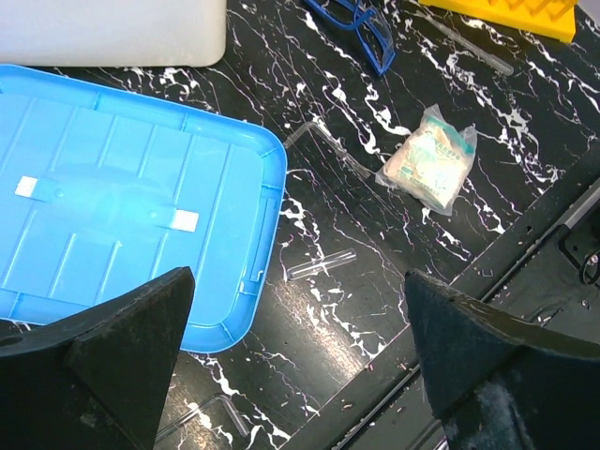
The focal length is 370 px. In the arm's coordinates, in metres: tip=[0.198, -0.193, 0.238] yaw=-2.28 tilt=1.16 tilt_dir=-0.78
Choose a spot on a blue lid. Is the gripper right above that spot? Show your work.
Blue lid: at (126, 187)
Spot straight below the gripper: (262, 311)
Error right in the picture: about -0.142 m
Error up in the picture: about 0.118 m
Picture right, in the arm's axes = (cos(yaw), sin(yaw)) = (cos(-2.28), sin(-2.28)) = (-0.651, -0.759)
Picture up, in the arm's axes = (-sin(yaw), cos(yaw)) = (0.759, -0.651)
Move = error right * picture right + error up * picture up = -0.142 * (-0.651, -0.759) + 0.118 * (0.759, -0.651) = (0.182, 0.031) m
Goal = tip + move = (0.198, -0.193) + (0.182, 0.031) = (0.380, -0.162) m
Distance to move = sqrt(0.182^2 + 0.031^2) = 0.185 m
Lined up (within 0.02 m)? 0.185 >= 0.02, so no
